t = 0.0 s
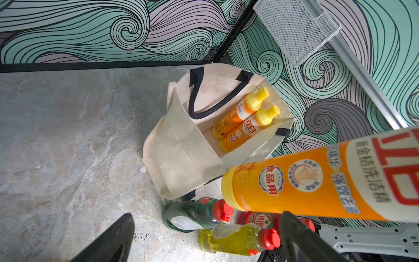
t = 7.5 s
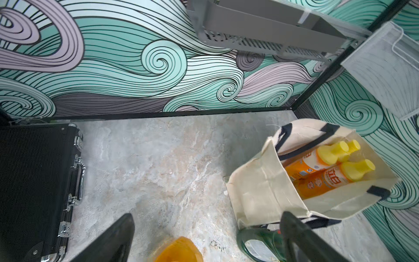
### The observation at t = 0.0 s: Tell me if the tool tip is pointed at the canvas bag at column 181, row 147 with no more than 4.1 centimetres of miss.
No

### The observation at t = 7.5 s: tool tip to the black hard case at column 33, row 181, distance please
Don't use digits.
Forty-three centimetres

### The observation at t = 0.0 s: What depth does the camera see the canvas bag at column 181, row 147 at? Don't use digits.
Twenty-five centimetres

